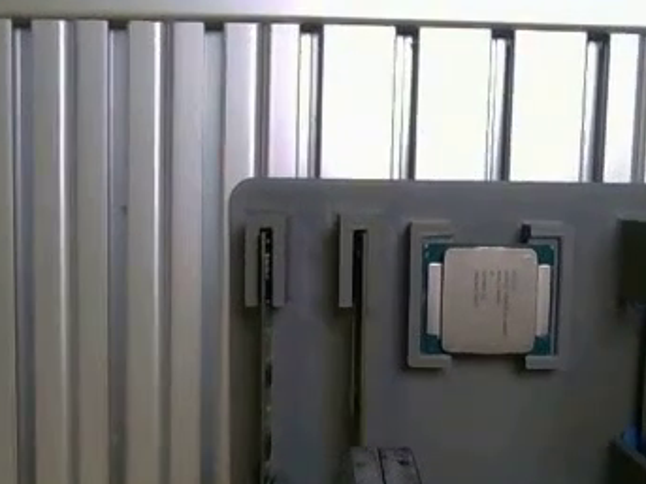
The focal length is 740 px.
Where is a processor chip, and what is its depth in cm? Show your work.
Location: (486, 302)
Opposite edges: (488, 247), (488, 353)
Size in the image = 353 - 247 = 106 px
Actual size ≈ 4.2 cm
Distance from the camera = focal length * actual size / size in the image = 740 * 4.2 / 106 = 29.3 cm
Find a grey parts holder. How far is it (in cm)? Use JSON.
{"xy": [513, 435], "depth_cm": 31.2}
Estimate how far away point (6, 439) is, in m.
0.319
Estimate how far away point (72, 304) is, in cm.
31.5
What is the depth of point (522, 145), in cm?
30.8
